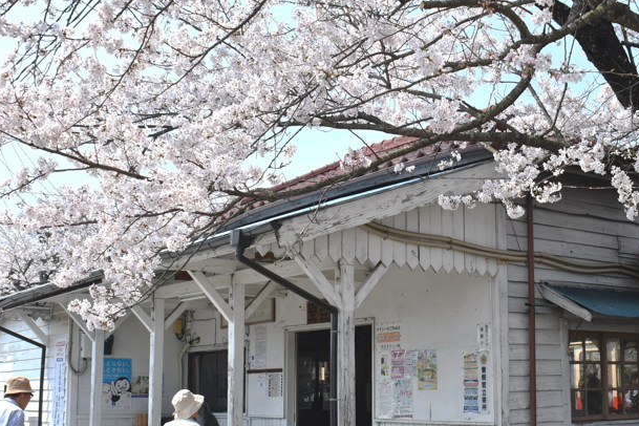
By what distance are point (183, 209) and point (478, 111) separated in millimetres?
2777

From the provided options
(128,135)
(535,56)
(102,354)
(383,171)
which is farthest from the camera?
(102,354)

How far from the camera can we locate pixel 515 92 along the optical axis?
6.31m

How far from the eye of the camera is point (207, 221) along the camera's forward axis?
852 centimetres

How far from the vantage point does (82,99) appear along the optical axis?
285 inches

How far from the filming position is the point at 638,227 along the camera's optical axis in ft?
37.3

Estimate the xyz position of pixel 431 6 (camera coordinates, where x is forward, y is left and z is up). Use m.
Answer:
(6.74, -0.90, 1.64)

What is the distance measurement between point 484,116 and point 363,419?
292 inches

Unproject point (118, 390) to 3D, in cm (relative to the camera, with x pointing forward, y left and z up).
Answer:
(1370, 330, -292)

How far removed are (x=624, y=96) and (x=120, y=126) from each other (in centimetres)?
443

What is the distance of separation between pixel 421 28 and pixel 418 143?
1209 mm

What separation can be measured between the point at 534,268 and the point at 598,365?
65.3 inches

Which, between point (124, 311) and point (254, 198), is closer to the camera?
point (254, 198)

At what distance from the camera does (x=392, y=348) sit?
1045 centimetres

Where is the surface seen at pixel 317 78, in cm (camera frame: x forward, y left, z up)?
(676, 1, 107)

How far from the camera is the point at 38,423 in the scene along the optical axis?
14.8m

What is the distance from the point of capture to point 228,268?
9.69 meters

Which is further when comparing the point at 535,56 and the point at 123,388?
the point at 123,388

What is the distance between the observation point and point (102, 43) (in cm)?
673

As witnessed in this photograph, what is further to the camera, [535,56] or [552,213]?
[552,213]

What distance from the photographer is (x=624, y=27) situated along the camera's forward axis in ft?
22.5

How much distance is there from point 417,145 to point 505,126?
2.79 feet

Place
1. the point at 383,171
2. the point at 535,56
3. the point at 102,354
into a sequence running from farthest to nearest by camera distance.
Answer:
the point at 102,354 > the point at 383,171 > the point at 535,56
